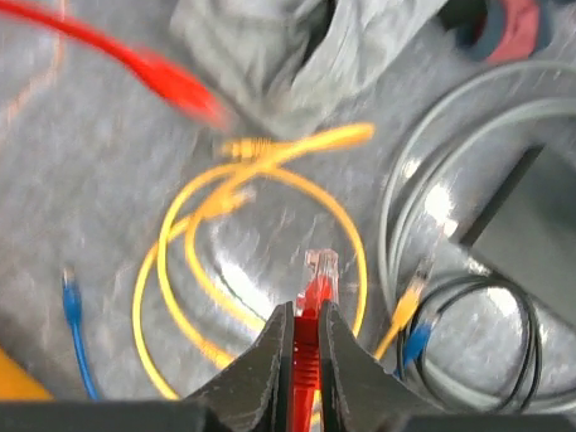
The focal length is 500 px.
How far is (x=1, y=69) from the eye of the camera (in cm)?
38.1

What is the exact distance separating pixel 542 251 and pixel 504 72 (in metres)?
0.15

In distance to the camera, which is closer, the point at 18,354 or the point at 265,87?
the point at 265,87

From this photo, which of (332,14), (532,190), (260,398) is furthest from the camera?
(532,190)

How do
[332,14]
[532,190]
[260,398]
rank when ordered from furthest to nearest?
[532,190] → [332,14] → [260,398]

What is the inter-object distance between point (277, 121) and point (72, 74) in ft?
0.52

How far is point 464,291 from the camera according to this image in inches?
15.70

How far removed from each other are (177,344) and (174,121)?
17.6 centimetres

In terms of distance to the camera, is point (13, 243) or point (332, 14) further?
point (13, 243)

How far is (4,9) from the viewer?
0.38 metres

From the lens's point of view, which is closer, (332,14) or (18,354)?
(332,14)

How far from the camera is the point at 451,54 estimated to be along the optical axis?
39.2 cm

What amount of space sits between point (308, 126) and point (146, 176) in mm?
130

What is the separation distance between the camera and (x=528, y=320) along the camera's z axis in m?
0.41

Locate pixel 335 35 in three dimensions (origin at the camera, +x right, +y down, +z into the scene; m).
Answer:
(0.033, -0.121, 0.341)

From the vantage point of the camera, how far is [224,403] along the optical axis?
0.246ft

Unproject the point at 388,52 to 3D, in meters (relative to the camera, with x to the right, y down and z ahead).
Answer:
(0.074, -0.119, 0.365)

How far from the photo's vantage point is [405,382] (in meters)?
0.39

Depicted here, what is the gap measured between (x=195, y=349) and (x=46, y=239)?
0.473 feet

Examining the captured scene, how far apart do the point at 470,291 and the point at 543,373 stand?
0.349 feet

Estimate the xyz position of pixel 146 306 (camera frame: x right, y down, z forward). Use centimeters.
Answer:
(-11.2, 7.3, 39.6)

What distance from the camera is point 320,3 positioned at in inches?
13.59

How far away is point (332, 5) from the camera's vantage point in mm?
345
